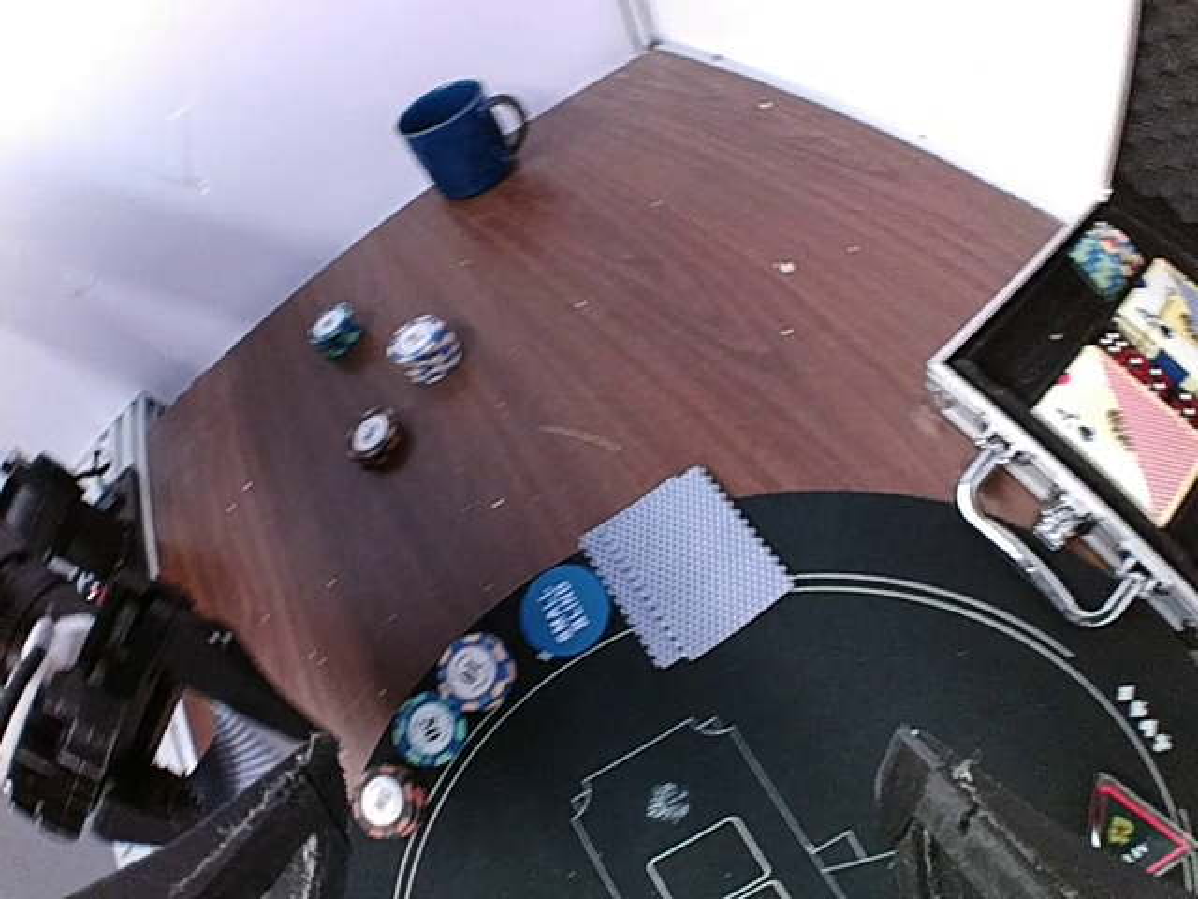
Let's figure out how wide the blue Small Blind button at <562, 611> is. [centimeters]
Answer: My estimate is 5.0 cm.
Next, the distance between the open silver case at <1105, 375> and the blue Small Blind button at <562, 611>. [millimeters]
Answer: My estimate is 317 mm.
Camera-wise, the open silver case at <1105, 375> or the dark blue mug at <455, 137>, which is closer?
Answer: Should be the open silver case.
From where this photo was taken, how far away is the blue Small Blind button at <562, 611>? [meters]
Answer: Around 0.316 m.
